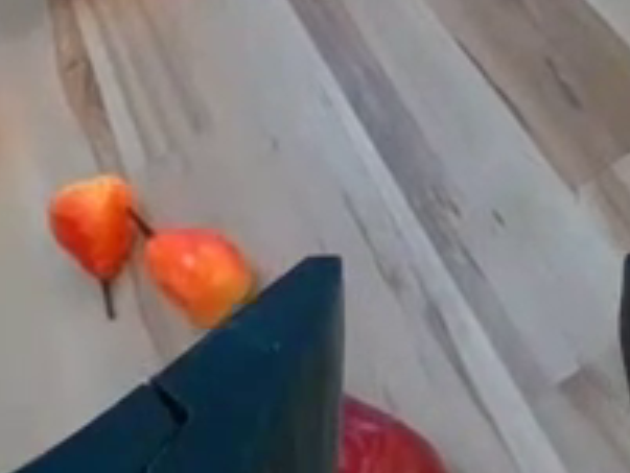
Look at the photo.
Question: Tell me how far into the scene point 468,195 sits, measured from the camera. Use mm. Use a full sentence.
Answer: Point 468,195 appears at a camera distance of 320 millimeters.

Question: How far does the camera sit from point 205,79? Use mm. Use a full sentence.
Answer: In this image, the depth of point 205,79 is roughly 406 millimeters.

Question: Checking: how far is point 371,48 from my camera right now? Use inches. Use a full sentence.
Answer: The z-distance from the camera to point 371,48 is 14.6 inches.

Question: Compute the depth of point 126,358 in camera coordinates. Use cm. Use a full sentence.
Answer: From the viewpoint of this photo, point 126,358 is 35.4 centimeters away.

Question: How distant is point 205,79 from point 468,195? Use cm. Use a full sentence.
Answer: In the real scene, point 468,195 and point 205,79 are separated by 13.6 centimeters, point to point.

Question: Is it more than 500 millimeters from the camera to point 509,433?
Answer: no

